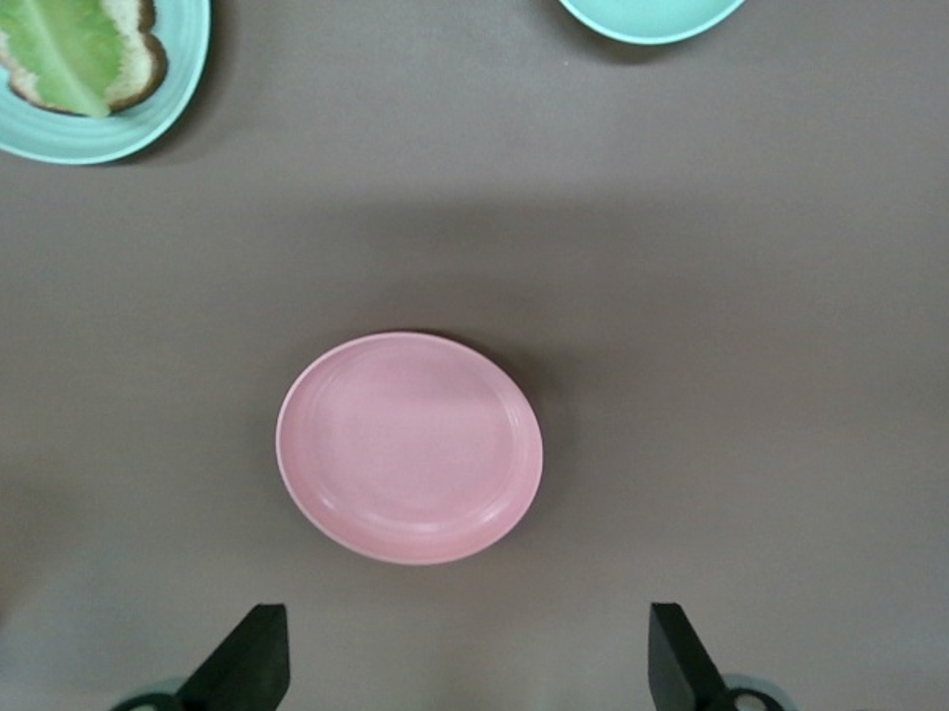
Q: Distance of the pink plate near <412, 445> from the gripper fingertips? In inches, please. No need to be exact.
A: About 13 inches from the pink plate near <412, 445>.
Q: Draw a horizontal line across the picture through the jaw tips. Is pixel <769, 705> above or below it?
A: Pixel <769, 705> appears below the jaw tips in the picture.
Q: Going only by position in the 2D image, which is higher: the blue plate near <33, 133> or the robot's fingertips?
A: The blue plate near <33, 133> is higher in the 2D image.
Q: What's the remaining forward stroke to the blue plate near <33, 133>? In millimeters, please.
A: Estimated 228 millimeters.
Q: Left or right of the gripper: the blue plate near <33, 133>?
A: The answer is left.
